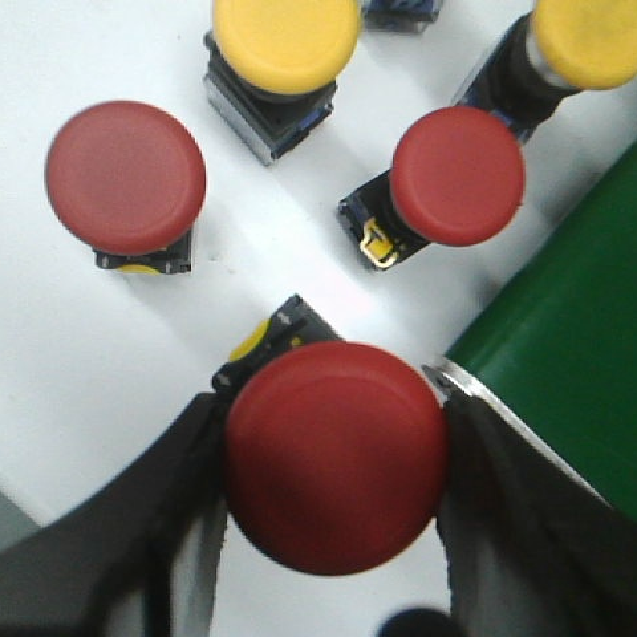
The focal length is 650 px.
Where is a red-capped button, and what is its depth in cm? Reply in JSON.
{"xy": [458, 165], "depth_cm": 17.7}
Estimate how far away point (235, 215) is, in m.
0.240
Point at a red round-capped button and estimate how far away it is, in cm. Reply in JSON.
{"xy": [125, 165], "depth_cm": 16.2}
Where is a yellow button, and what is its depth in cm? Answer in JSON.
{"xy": [289, 47], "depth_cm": 16.9}
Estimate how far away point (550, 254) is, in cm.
19.2
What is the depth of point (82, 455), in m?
0.226
